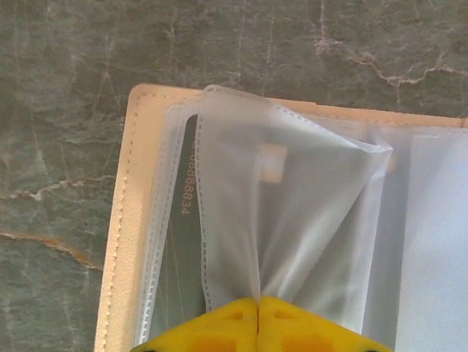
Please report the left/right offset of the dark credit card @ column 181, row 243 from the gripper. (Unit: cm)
2.5 cm left.
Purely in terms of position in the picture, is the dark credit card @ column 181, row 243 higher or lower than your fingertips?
Higher.
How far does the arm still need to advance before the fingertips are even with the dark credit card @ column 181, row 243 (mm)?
Approx. 20 mm.
